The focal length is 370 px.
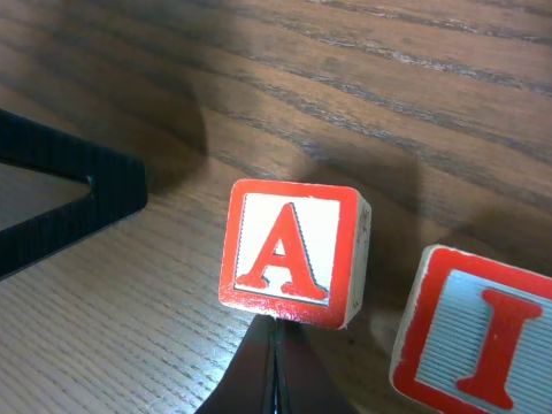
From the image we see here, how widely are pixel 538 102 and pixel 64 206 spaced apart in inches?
4.85

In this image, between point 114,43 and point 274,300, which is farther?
point 114,43

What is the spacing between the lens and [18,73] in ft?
0.534

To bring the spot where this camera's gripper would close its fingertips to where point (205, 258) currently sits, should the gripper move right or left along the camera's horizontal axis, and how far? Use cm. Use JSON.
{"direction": "left", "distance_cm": 2.1}

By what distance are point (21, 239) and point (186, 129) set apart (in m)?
0.062

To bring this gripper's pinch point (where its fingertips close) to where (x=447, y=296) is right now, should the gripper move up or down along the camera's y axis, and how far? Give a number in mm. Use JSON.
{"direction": "up", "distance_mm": 18}

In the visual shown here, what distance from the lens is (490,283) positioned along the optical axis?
2.66 inches

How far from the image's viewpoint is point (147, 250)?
0.128 meters

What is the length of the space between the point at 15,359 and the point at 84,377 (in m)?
0.035

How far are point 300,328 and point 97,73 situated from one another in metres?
0.128

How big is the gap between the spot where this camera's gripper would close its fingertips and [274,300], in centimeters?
2.2

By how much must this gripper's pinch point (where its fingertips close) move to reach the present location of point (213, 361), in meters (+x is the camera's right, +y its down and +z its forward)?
(-0.018, 0.013, 0.020)

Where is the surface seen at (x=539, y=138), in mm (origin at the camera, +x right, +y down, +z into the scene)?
(66, -17, 93)

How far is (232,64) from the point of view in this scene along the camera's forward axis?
12.6 cm

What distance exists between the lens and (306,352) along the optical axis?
2.94 inches

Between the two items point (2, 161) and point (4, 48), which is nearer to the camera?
point (2, 161)

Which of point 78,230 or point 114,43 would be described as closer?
point 78,230

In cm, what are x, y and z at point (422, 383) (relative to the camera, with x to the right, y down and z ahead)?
(2.7, 3.3, 6.9)

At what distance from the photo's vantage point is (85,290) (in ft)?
0.442

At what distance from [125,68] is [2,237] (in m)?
0.083

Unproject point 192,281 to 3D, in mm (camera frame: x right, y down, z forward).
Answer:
(-27, 24, 121)

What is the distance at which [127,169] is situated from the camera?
10.5 cm

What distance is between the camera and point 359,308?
96mm

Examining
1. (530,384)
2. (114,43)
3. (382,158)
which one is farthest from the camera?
(114,43)

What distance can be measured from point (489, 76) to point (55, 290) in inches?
6.31

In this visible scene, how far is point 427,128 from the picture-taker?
102mm

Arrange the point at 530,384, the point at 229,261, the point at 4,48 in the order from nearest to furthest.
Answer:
1. the point at 530,384
2. the point at 229,261
3. the point at 4,48
